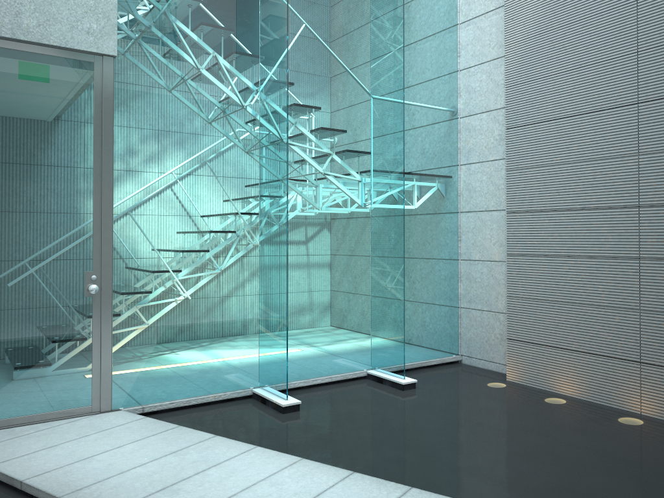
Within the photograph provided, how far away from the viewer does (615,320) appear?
3556 millimetres

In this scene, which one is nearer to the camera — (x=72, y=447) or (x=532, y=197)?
(x=72, y=447)

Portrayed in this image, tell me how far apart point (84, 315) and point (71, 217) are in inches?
21.8

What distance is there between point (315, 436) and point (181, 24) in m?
2.57

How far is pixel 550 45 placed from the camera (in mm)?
3957

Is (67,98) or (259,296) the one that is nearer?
(67,98)

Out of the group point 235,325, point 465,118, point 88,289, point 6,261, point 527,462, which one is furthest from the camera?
point 465,118

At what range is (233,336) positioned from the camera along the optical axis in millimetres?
3731

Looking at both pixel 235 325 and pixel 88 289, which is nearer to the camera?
pixel 88 289

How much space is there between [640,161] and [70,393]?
3.56 meters

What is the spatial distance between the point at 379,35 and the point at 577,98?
1488 millimetres

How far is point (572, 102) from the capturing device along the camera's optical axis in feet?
12.5

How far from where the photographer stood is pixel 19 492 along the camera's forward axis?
2.38 metres

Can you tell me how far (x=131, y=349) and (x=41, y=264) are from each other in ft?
2.29

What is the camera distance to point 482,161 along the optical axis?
185 inches

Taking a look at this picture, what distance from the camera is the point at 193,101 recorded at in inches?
142

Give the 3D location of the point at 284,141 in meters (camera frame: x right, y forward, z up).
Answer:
(-0.30, 3.56, 0.55)

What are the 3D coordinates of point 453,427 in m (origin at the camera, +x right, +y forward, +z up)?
(0.68, 3.19, -1.10)

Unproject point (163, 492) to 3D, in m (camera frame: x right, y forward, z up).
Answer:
(-0.66, 2.24, -1.03)

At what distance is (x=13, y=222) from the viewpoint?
3043mm

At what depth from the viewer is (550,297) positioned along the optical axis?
13.0 ft

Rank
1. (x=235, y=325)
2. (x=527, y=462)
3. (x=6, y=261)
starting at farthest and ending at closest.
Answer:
(x=235, y=325) > (x=6, y=261) > (x=527, y=462)

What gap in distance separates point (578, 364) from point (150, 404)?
2723mm
